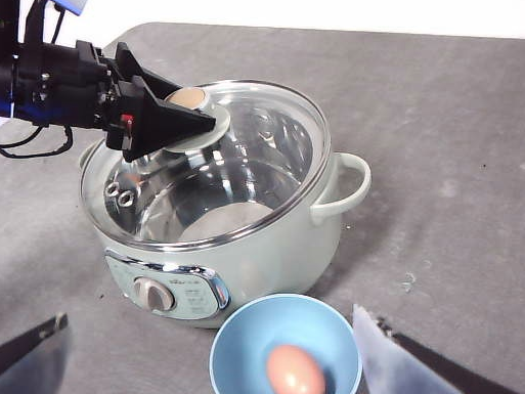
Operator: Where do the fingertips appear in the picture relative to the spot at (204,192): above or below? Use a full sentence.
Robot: In the picture, the fingertips are below the spot at (204,192).
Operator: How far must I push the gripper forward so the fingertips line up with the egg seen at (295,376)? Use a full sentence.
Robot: Projected onto the approach axis, the distance from the fingertips to the egg seen at (295,376) comes to 0.187 m.
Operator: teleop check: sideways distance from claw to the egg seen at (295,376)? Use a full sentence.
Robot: Lining my fingers up with the egg seen at (295,376) takes a sideways move of 0.063 m right.
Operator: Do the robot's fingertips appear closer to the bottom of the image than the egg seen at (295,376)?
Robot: No.
